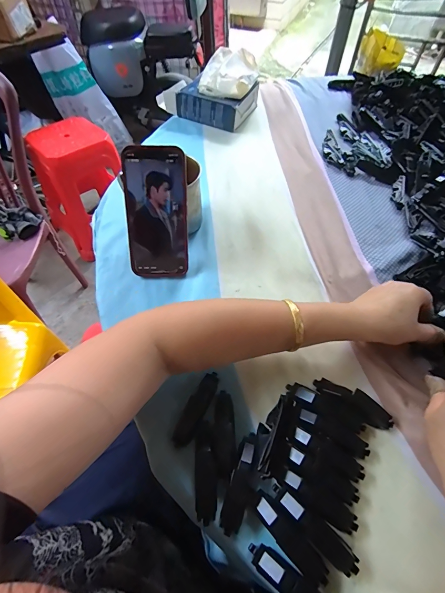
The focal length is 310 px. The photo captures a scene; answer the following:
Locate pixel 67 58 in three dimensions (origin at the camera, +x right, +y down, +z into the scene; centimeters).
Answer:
(-84.6, -130.3, 168.3)

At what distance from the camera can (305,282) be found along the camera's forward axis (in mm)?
416

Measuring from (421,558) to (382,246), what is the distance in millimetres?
369

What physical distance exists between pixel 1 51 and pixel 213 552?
1817 mm

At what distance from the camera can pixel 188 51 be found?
191.1cm

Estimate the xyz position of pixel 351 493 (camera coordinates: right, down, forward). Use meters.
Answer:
(0.114, 0.175, 0.274)

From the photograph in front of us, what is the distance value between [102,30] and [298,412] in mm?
2330

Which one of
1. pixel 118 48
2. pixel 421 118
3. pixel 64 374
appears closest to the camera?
pixel 64 374

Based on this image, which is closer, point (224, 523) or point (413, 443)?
point (224, 523)

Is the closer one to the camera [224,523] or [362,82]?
[224,523]

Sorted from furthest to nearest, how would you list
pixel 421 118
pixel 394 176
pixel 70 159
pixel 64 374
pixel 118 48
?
pixel 118 48 > pixel 70 159 > pixel 421 118 > pixel 394 176 > pixel 64 374

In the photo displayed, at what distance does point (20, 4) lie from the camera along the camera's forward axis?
124.8 cm

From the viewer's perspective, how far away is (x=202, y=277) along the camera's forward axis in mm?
424

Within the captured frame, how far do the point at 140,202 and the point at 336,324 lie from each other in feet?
0.900

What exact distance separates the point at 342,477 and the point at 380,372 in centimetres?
12.7

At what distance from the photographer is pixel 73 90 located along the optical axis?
1825 mm

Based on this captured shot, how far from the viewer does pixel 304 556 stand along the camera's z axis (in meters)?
0.249

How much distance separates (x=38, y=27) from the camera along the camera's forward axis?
1446 mm

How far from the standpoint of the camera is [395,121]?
0.679 metres

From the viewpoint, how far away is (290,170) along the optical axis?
1.883 ft

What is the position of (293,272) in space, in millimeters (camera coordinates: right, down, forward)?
(98, -33, 428)

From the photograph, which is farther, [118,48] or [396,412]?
[118,48]

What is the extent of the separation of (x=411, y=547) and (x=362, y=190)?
1.675 feet
